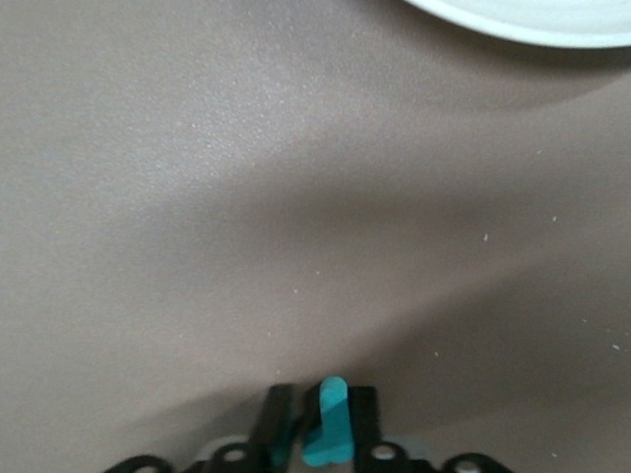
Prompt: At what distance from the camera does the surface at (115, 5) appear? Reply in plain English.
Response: The camera sees the surface at (115, 5) at a depth of 14.2 cm.

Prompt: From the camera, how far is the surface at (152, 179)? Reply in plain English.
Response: The distance from the camera to the surface at (152, 179) is 14.9 cm.

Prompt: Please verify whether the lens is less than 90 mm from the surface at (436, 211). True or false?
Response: False.

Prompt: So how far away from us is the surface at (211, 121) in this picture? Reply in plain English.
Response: The z-distance from the camera to the surface at (211, 121) is 14.6 cm.

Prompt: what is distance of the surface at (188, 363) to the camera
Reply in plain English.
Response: The distance between the lens and the surface at (188, 363) is 15.7 cm.

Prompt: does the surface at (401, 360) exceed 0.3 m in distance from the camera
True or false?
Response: False.

